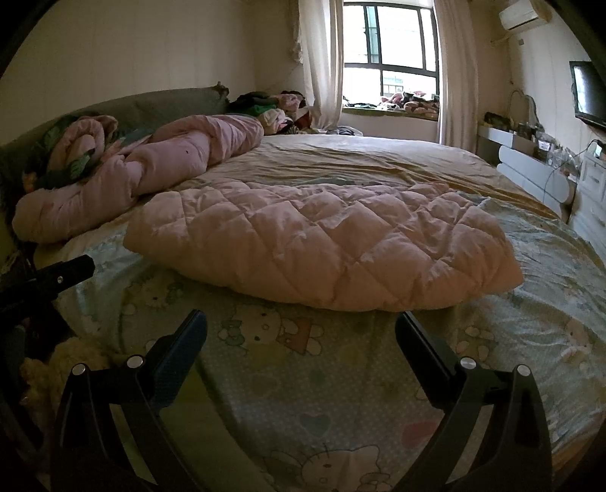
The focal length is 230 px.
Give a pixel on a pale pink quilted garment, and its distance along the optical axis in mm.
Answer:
(322, 242), 240 mm

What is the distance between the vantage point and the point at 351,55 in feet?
8.172

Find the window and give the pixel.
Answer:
(390, 56)

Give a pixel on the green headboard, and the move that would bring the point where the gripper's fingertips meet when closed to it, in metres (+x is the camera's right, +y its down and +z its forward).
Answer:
(159,106), offset (-1.075, -1.106, 1.120)

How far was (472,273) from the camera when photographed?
0.640 ft

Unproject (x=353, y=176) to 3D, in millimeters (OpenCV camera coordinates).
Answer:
(167, -237, 722)

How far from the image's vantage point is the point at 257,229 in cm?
25.6

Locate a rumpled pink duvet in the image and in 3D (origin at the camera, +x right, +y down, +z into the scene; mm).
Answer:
(151, 166), at (-584, -317, 718)

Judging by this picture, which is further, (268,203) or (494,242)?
(268,203)

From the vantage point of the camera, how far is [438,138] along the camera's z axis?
2.214 m

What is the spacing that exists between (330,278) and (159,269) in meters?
0.302

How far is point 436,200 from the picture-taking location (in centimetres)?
29.1

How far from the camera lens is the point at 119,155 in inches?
25.90

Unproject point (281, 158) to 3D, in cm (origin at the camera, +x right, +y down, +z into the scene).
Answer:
(-9.9, -42.4, 102.6)

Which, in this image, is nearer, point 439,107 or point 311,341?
point 311,341

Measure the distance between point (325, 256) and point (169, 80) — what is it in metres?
2.251

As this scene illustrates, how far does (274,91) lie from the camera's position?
2.530 meters

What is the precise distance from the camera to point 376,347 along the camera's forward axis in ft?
0.695

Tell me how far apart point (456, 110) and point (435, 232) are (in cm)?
278.2

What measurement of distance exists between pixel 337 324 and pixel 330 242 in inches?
3.54

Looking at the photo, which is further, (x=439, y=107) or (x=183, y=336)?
(x=439, y=107)
